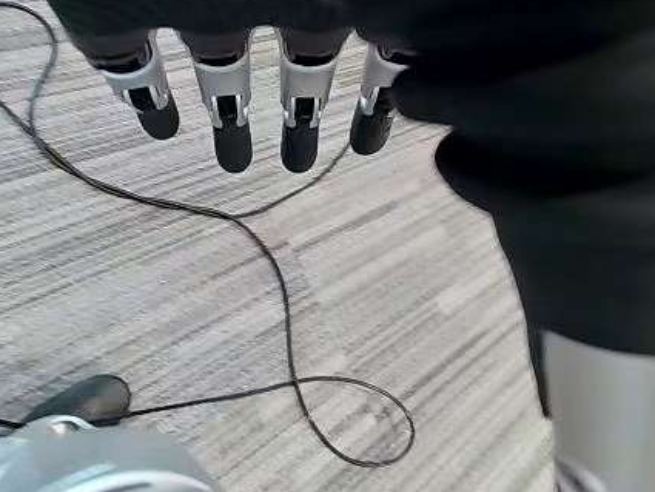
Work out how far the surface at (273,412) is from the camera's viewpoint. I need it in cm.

about 64.3 centimeters

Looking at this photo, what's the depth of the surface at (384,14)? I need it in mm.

about 62 millimeters

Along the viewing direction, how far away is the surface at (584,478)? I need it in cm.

about 9.1 centimeters

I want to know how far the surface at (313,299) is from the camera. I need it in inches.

about 28.1 inches

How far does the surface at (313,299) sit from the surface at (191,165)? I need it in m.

about 0.261 meters

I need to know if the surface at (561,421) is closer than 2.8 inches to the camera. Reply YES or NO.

NO

